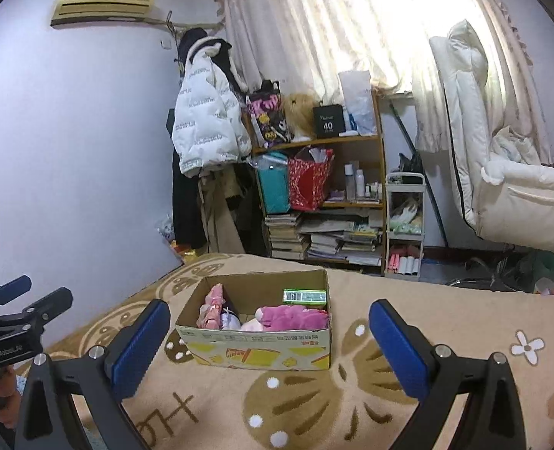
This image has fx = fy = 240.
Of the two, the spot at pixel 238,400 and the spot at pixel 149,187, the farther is the spot at pixel 149,187.
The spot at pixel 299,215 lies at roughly one hundred thirty centimetres from the camera.
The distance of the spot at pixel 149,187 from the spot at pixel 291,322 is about one hundred thirty-five centimetres.
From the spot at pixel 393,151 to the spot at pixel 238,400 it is one hundred thirty-one centimetres.
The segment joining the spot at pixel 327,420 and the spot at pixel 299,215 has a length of one hundred eleven centimetres.
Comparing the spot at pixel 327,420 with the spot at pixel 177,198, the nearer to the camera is the spot at pixel 327,420.
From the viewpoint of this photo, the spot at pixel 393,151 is one hundred sixteen centimetres away.
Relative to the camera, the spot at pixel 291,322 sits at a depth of thirty-three centimetres.
